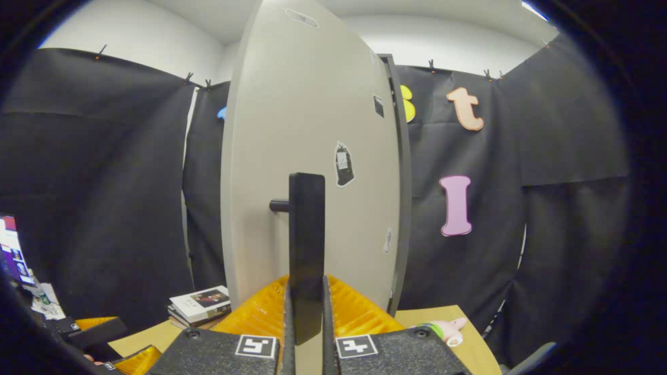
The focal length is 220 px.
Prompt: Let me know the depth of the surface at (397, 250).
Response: 41.2 cm

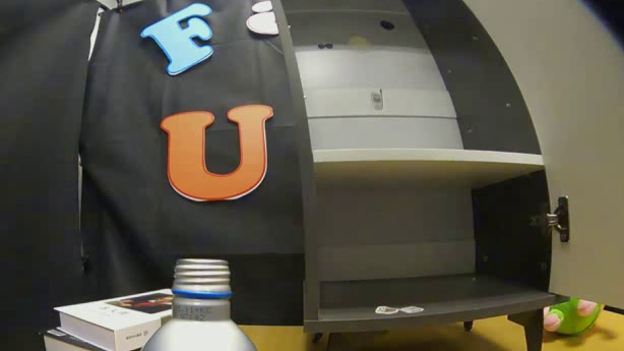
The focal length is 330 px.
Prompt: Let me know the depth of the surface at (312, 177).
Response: 34.7 cm

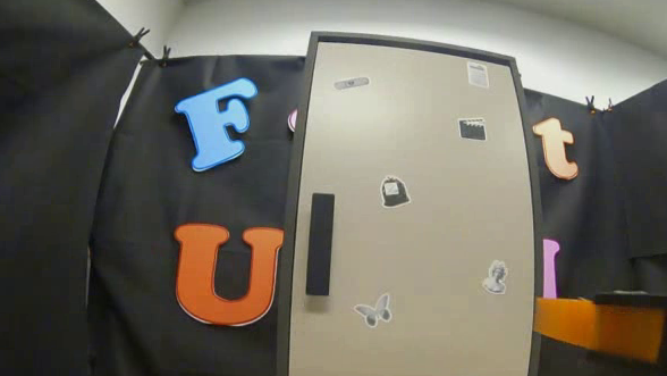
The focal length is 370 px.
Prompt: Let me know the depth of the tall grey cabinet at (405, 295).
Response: 44.1 cm

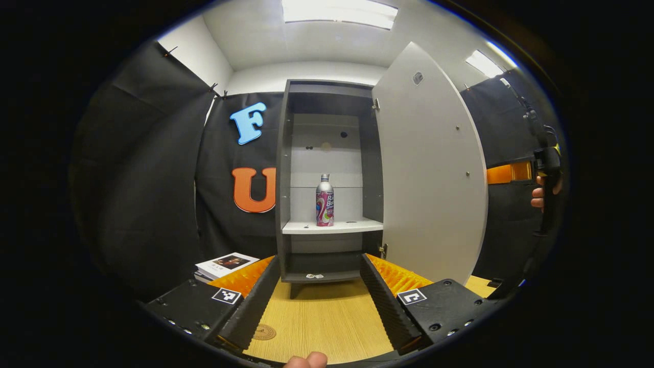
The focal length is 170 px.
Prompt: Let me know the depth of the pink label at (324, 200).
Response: 52.2 cm

